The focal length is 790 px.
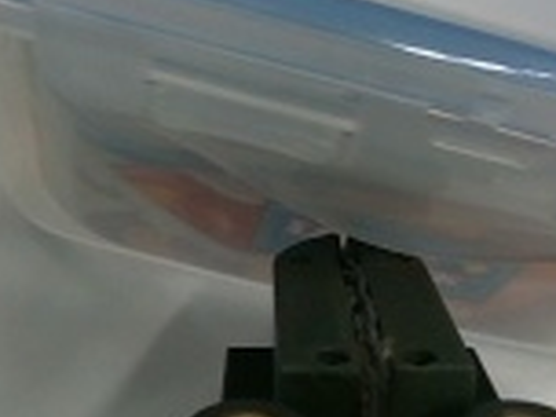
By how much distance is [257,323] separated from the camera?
124 mm

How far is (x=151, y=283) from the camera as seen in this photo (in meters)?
0.123

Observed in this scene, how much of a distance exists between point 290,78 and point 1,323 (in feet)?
0.215

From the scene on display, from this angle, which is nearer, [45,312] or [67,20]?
[67,20]

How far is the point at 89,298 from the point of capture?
0.120 metres

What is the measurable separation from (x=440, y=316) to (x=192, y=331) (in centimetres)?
4.8

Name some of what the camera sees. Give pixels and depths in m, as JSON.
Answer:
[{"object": "lid latch", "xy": [250, 111], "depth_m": 0.079}, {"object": "box wall", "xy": [444, 188], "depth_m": 0.086}]

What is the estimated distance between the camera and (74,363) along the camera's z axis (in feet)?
0.376

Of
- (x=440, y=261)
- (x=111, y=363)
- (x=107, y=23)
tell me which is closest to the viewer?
(x=107, y=23)

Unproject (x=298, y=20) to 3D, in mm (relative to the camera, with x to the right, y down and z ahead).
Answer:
(2, -16, 69)

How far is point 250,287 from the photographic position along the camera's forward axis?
0.126 m

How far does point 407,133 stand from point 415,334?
21 mm

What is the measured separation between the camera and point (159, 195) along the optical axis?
0.351 ft

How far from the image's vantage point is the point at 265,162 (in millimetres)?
90

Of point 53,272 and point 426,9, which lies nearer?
point 426,9

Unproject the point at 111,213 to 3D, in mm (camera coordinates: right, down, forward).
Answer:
(-24, 1, 114)

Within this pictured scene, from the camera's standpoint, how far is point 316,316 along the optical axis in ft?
0.282
